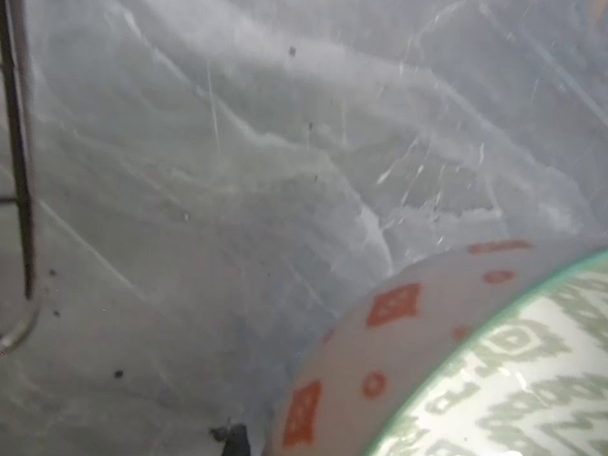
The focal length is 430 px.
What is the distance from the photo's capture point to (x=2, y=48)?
133 mm

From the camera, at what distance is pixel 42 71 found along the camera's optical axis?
139 millimetres

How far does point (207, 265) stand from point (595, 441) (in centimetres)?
12.4

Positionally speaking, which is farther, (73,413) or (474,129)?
(474,129)

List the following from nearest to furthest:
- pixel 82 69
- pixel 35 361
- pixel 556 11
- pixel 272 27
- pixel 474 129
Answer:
1. pixel 35 361
2. pixel 82 69
3. pixel 272 27
4. pixel 474 129
5. pixel 556 11

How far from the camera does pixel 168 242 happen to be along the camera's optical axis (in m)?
0.152

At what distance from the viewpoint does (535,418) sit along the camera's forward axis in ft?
0.418

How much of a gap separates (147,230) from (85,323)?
3.5cm

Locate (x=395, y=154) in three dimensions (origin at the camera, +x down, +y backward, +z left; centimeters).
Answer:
(-3.6, -22.8, -4.6)

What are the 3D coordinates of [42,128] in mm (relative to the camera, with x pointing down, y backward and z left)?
(-31, -136, 88)

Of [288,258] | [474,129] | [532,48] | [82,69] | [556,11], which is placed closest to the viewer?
[82,69]

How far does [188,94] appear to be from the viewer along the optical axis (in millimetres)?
168

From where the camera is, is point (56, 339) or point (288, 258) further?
point (288, 258)

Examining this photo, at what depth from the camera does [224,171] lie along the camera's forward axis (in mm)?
171

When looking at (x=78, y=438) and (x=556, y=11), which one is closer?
(x=78, y=438)

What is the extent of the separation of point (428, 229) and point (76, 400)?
174 millimetres

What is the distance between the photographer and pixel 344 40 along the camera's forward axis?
225mm

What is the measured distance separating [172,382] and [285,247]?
0.213ft

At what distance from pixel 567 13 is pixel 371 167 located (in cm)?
29.8

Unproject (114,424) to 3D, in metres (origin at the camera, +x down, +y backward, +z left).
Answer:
(0.056, -0.132, 0.059)

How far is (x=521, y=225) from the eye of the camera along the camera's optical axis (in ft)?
0.905

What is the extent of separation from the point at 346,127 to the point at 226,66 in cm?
6.5

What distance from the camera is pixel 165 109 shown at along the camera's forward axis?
16.2cm
